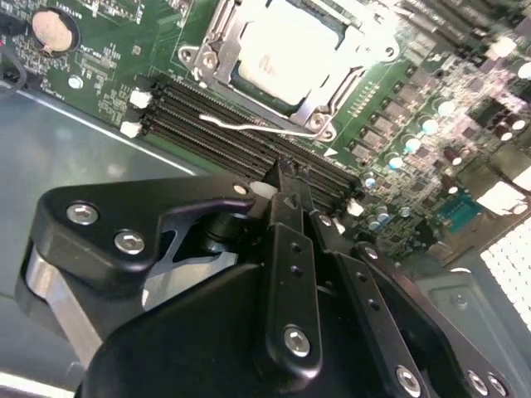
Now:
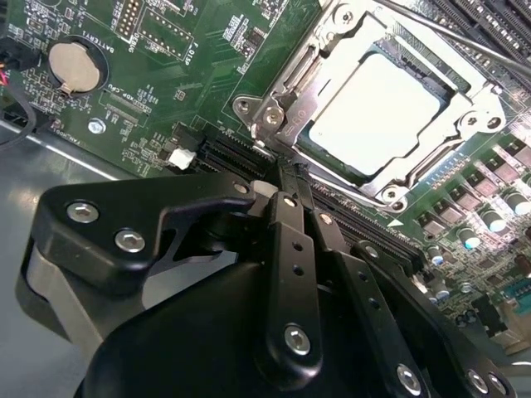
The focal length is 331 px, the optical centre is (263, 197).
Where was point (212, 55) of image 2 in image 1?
[156, 13]
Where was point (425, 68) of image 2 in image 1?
[323, 10]
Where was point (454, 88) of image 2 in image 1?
[346, 23]
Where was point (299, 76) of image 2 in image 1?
[223, 23]
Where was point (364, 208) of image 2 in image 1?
[300, 139]
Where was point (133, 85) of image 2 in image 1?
[99, 45]
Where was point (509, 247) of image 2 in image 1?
[433, 169]
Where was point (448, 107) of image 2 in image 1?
[344, 39]
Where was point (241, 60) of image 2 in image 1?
[179, 16]
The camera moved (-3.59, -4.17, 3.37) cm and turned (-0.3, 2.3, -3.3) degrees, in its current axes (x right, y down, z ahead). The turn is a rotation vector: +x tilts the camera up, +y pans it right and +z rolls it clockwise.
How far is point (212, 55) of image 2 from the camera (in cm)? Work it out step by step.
Same point in image 1: (156, 13)
Lens distortion: small
Without the rotation = (156, 13) rotated by (0.3, -2.3, 3.3) degrees = (152, 2)
Parallax in x = 152 - 212 = -60 px
Pixels from centre = 152 - 263 = -111 px
Depth = (focal length * move right - pixels from centre * move ahead) / parallax = (331 * (-3.59) - (-111) * 3.37) / (-60) = (-1188.29 - (-374.07)) / (-60) = -814.22 / (-60) = 13.6 cm
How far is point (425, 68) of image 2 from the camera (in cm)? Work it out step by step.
Same point in image 1: (323, 10)
Lens distortion: small
Without the rotation = (323, 10) rotated by (0.3, -2.3, 3.3) degrees = (320, 12)
Parallax in x = 320 - 425 = -105 px
Pixels from centre = 320 - 263 = 57 px
Depth = (focal length * move right - pixels from centre * move ahead) / parallax = (331 * (-3.59) - 57 * 3.37) / (-105) = (-1188.29 - 192.09) / (-105) = -1380.38 / (-105) = 13.1 cm
